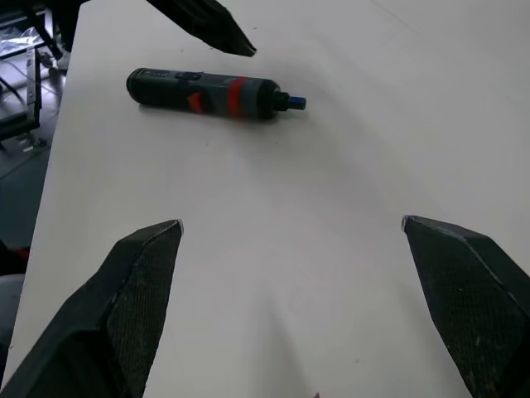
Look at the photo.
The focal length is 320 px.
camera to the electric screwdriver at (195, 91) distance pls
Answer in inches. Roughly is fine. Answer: 11 in
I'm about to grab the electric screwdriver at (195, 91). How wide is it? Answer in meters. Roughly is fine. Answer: 0.03 m
